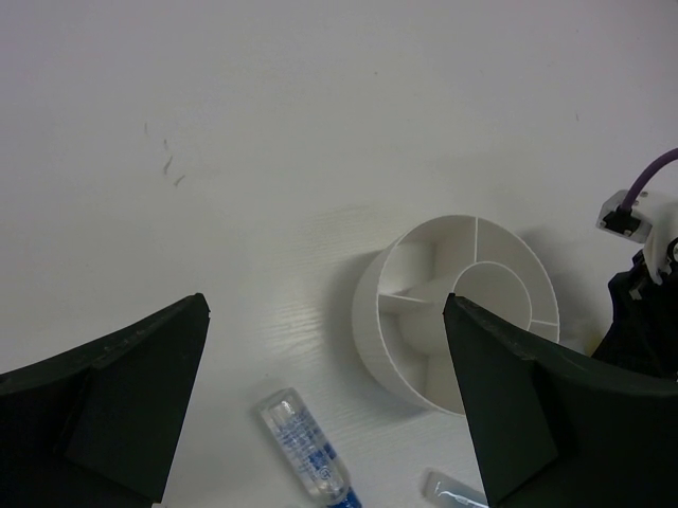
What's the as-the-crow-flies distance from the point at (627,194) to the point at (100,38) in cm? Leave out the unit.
48
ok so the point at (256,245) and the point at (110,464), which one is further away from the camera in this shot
point at (256,245)
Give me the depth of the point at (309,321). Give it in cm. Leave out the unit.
36
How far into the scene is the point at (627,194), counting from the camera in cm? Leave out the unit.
33
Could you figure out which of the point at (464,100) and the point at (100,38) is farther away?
point at (464,100)
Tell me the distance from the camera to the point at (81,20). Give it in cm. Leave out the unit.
38
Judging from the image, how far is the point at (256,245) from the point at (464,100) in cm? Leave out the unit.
29
